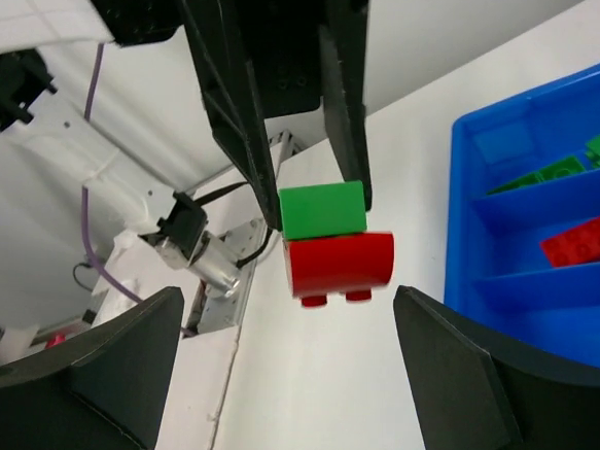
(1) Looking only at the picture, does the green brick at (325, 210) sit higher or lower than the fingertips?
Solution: Higher
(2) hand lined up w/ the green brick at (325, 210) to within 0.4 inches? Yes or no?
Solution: No
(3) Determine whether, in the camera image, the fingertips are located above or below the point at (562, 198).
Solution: Below
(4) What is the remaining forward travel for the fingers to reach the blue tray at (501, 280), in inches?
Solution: 3.6 inches
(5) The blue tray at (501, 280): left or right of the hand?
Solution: Right
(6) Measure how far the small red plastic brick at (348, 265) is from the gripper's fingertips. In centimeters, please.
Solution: 3.3 centimeters
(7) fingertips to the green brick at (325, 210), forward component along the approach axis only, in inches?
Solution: 1.1 inches
